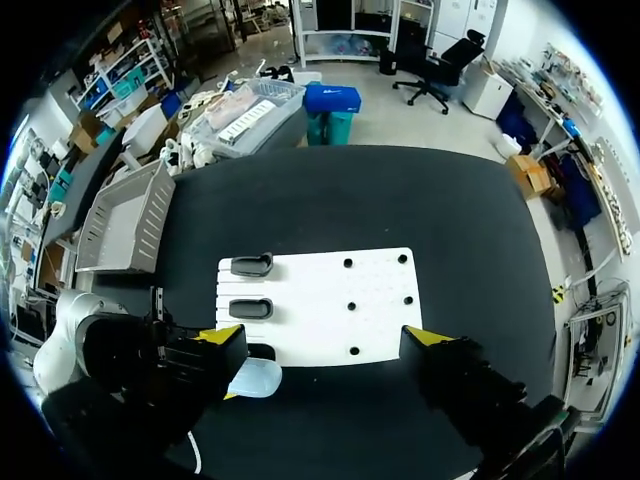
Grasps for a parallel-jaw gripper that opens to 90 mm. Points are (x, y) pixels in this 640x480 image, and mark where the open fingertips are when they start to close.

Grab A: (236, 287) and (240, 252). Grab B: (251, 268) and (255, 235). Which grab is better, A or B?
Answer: A

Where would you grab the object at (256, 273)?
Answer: [[256, 253], [256, 285]]

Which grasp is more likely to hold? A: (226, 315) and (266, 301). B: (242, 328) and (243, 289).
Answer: B

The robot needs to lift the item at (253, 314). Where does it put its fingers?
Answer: [[255, 326], [256, 293]]

